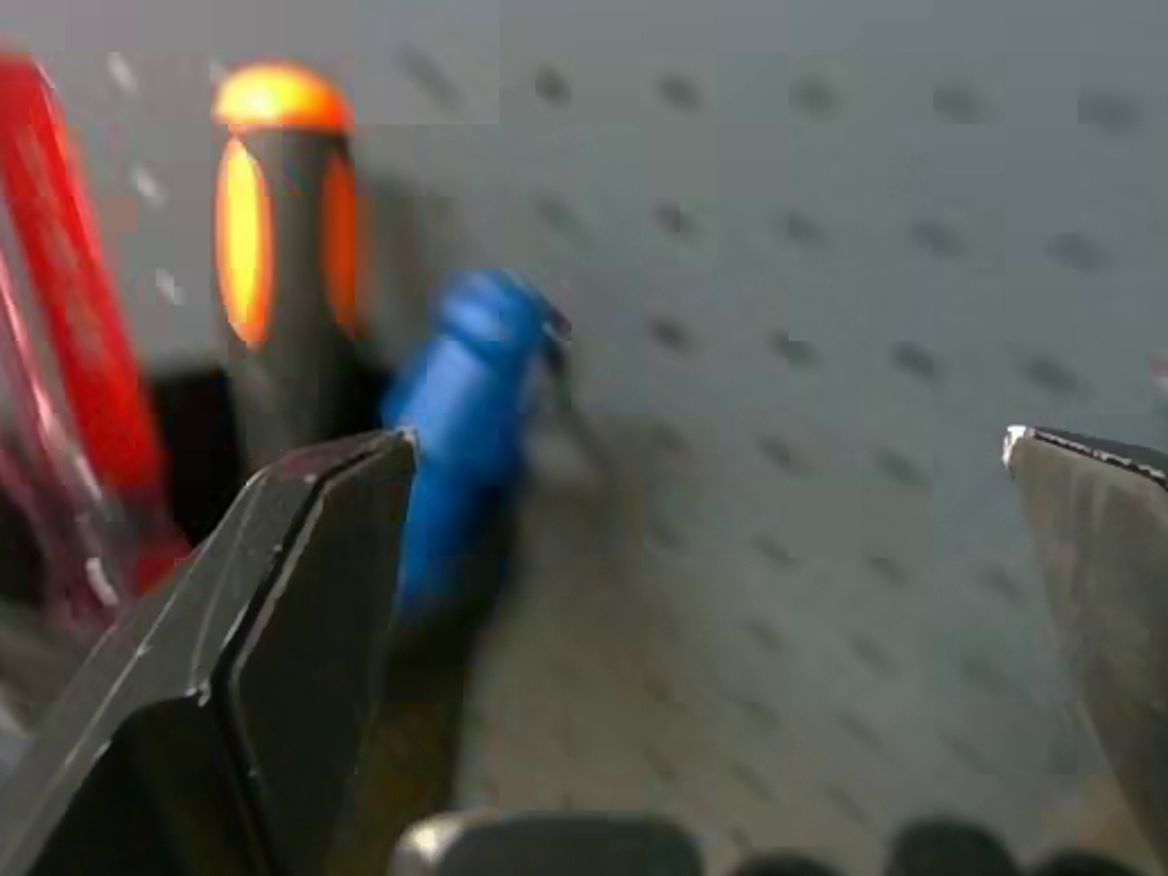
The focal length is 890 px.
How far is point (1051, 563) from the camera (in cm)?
9.7
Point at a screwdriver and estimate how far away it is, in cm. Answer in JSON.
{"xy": [290, 265], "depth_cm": 16.6}
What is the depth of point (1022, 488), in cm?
10.4
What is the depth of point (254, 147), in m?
0.163
